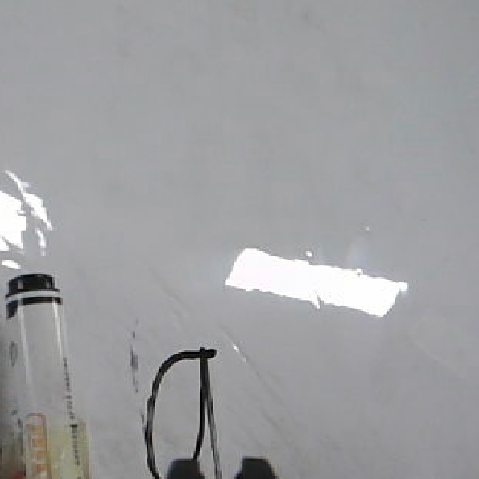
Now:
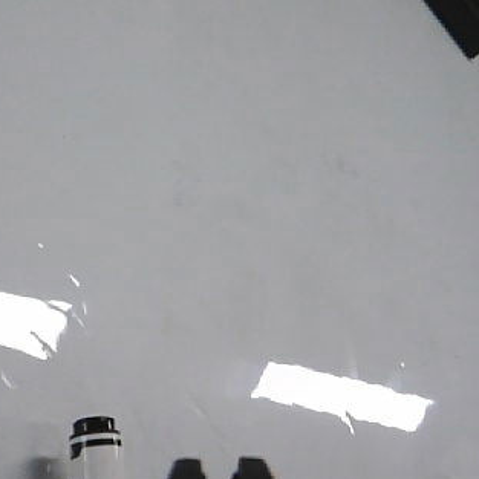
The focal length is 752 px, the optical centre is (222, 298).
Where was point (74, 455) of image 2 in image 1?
[9, 314]
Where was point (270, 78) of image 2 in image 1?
out of view
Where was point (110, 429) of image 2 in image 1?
[49, 287]
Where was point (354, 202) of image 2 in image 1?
[316, 61]
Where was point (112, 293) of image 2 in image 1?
[48, 152]
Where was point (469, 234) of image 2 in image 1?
[439, 98]
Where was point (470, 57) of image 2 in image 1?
out of view
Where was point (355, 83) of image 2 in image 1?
out of view
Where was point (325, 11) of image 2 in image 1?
out of view
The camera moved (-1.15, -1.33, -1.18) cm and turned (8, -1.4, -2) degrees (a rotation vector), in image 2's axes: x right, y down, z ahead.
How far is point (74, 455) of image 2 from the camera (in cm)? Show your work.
In image 1: (9, 314)
Lens distortion: small
With the camera's turn undone = (9, 314) rotated by (-8, 1.4, 2) degrees = (24, 412)
Disparity in x = 24 - 74 = -50 px
Pixels from centre = 24 - 222 = -198 px
Depth = (focal length × move right - pixels from centre × move ahead) / disparity = (752 × (-1.15) - (-198) × (-1.18)) / (-50) = (-864.8 - 233.64) / (-50) = -1098.44 / (-50) = 22.0 cm
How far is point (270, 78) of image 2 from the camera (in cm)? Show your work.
In image 1: out of view, so can't triangulate
Depth by eye ≈ 42.2 cm
